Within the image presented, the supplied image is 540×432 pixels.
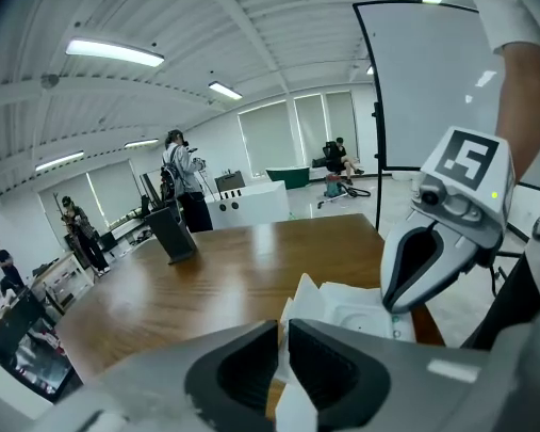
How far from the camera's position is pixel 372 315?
0.407 ft

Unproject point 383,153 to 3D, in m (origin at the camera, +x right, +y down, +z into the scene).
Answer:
(0.534, -0.314, 0.655)

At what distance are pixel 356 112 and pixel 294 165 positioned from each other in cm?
213.1

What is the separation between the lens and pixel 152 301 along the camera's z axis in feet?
0.923

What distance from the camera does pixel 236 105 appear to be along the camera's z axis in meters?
3.914

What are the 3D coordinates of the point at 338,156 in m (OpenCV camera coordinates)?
(1.675, -1.522, 3.774)

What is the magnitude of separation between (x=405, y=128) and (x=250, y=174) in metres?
4.476

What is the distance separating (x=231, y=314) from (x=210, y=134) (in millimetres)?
5298

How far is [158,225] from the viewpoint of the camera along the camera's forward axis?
406 mm

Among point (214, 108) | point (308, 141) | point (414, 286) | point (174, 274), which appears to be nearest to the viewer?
point (414, 286)

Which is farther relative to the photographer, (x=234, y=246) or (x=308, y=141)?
(x=308, y=141)

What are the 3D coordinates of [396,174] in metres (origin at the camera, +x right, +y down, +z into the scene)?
(3.198, -1.153, 3.450)

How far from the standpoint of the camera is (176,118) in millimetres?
3720

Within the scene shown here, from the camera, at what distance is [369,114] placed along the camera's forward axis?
3314 millimetres

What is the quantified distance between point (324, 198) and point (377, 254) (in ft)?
9.941

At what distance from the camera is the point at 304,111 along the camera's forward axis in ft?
12.598

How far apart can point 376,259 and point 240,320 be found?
0.883 ft

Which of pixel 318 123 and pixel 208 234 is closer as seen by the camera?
pixel 208 234

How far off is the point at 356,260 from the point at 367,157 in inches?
175.62

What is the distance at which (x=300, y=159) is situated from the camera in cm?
434.0

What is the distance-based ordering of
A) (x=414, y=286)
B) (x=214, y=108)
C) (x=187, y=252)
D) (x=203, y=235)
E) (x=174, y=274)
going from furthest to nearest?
(x=214, y=108)
(x=203, y=235)
(x=187, y=252)
(x=174, y=274)
(x=414, y=286)

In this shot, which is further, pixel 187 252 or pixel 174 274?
pixel 187 252

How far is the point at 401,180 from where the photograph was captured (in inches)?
136.79
